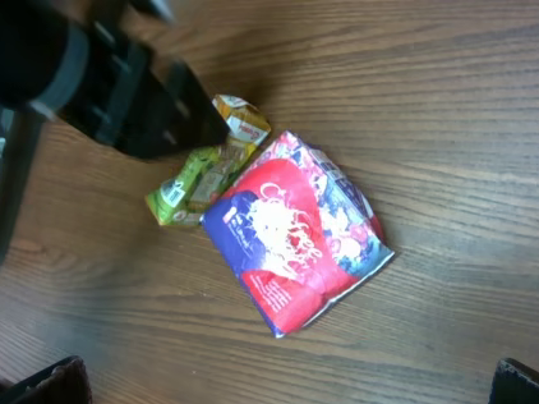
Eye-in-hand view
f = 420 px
[request] How much do the fingers need to go left or right to get in line with the green packet near [187, 193]? [millimetres] Use signs: + is right.
[reply] -96
[request] Work out how far the green packet near [187, 193] is from the camera's viewpoint. [millimetres]
[reply] 387
